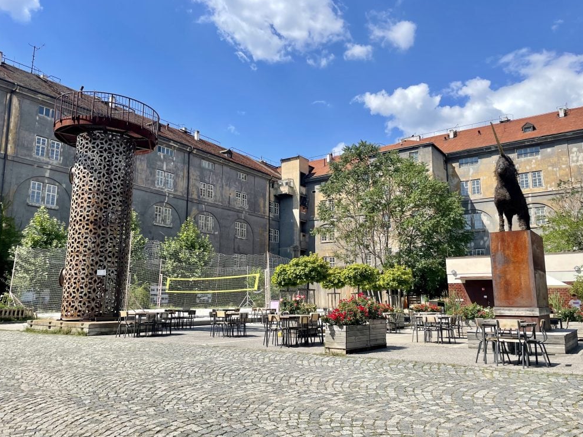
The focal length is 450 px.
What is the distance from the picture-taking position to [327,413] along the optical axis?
546 cm

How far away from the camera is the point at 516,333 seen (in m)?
10.1

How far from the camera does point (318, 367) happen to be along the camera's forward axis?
8.77 meters

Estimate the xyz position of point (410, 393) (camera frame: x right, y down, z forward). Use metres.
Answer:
(1.70, 2.50, 6.47)

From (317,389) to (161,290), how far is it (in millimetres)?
17181

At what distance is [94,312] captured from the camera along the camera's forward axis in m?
16.2

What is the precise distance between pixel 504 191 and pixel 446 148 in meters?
37.1

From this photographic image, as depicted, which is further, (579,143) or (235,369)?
(579,143)

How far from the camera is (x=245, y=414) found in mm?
5400

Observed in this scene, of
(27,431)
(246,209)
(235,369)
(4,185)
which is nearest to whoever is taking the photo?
(27,431)

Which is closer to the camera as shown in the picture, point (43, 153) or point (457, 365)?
point (457, 365)

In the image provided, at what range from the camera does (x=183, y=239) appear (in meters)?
35.7

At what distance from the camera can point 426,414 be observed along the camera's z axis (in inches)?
212

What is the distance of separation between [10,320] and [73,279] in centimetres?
798

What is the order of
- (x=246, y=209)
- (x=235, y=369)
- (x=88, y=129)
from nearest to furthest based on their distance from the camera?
(x=235, y=369)
(x=88, y=129)
(x=246, y=209)

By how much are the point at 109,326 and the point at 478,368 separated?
12360 mm

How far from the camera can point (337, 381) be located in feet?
24.3

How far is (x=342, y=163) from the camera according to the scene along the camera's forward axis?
39735mm

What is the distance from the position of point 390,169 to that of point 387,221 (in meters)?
4.52

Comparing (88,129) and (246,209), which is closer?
(88,129)

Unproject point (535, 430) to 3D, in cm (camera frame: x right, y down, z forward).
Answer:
(256, 222, 477)

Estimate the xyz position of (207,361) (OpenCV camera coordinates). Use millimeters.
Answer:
(-1790, 3048, 9657)

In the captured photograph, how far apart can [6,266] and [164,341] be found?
1925 cm
